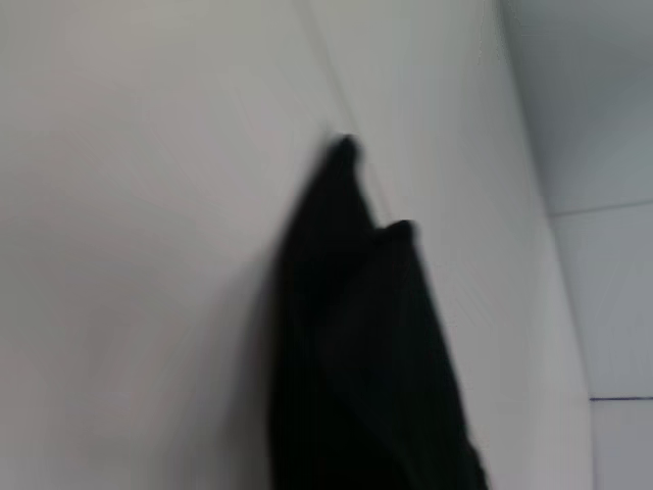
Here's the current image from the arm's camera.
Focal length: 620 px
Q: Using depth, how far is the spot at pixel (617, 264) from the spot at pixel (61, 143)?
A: Estimated: 97.1 cm.
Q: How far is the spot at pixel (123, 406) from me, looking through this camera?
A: 15.6 cm or so.
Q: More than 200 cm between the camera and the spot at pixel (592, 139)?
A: No.
